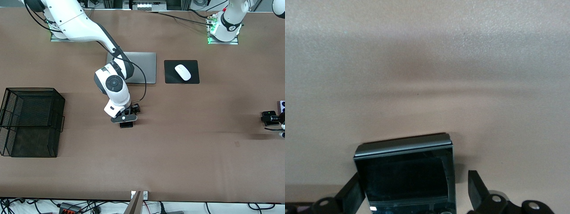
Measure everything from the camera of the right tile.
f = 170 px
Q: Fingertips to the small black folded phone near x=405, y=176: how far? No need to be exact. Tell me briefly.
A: Right now, the small black folded phone near x=405, y=176 is 35 millimetres from the gripper tips.
